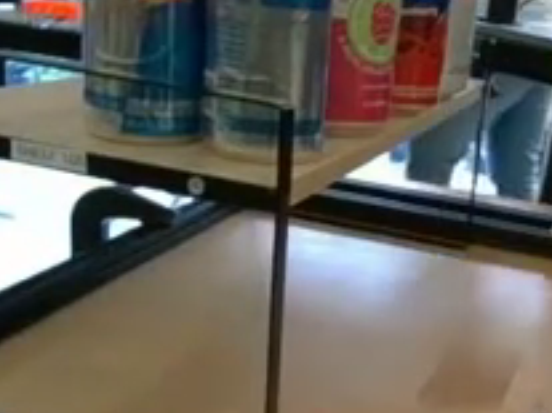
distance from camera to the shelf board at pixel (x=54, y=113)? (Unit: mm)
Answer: 436
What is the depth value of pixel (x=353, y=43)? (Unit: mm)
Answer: 432
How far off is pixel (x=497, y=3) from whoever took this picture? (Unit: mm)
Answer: 1284
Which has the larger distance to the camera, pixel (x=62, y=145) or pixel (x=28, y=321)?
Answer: pixel (x=28, y=321)
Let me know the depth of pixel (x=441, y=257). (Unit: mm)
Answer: 715
